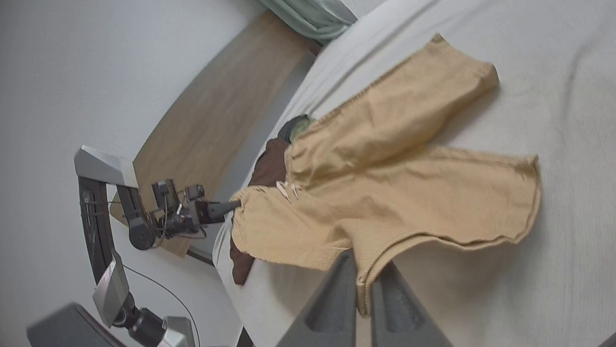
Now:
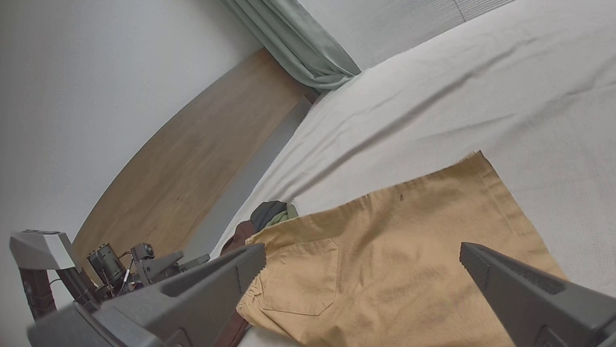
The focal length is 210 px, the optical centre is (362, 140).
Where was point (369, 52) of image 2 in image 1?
[365, 2]
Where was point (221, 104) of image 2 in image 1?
[237, 61]
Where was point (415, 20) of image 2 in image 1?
out of view
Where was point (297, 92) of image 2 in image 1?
[302, 46]
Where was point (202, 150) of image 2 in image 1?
[226, 100]
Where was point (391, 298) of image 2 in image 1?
[385, 116]
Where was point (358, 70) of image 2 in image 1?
[355, 18]
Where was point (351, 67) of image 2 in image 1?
[349, 16]
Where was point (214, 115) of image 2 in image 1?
[232, 70]
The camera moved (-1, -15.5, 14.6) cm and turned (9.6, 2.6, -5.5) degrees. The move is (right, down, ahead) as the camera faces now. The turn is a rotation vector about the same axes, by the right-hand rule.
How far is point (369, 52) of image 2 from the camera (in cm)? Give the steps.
Same point in image 1: (365, 2)
Lens distortion: too large to triangulate
Estimated depth: about 114.1 cm
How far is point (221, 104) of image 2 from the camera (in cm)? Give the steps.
Same point in image 1: (237, 61)
Lens distortion: too large to triangulate
Estimated depth: about 89.9 cm
